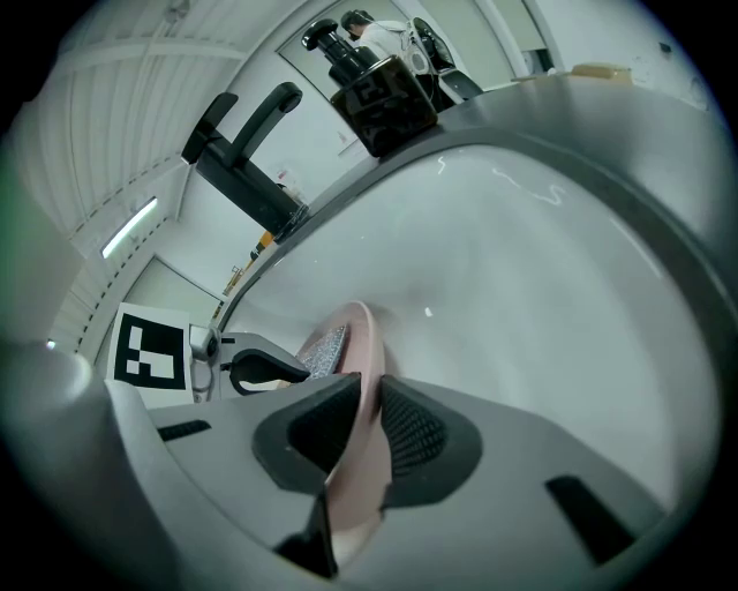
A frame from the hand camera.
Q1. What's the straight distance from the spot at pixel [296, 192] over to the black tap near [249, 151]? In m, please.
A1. 2.749 m

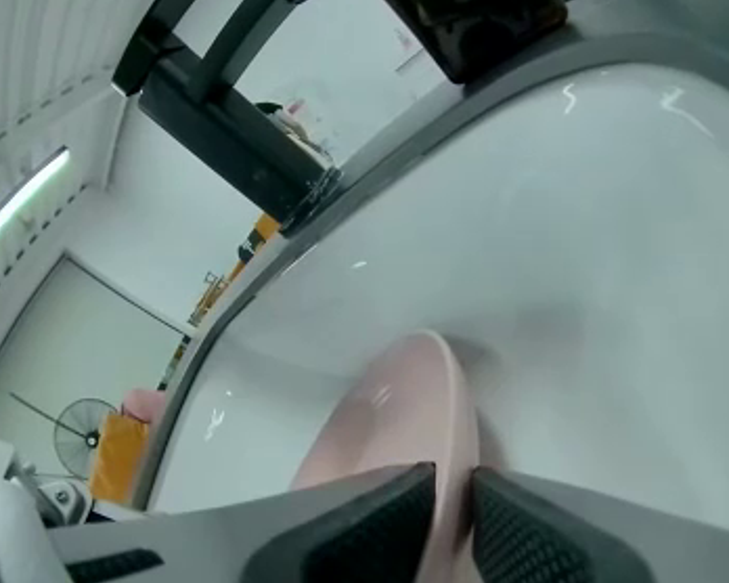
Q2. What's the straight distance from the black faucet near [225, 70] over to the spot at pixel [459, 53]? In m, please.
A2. 0.139 m

